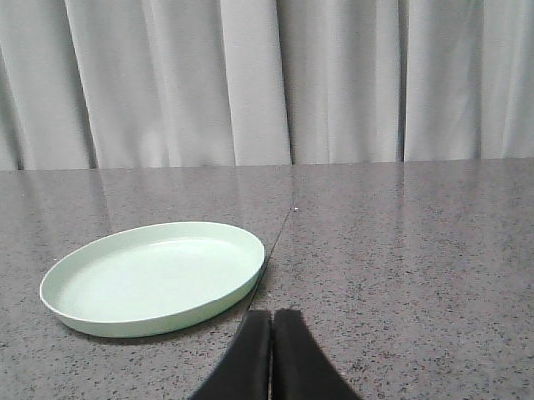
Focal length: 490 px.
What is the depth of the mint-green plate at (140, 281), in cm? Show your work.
Actual size ≈ 17.4 cm
Opposite edges: (43, 301), (262, 258)
Apparent size = √((262 - 43)² + (301 - 258)²) = 223 px
Distance from the camera = focal length · actual size / apparent size = 490 · 17.4 / 223 = 38.2 cm
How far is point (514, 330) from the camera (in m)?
0.329
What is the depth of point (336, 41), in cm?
73.1
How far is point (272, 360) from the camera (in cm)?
9.4
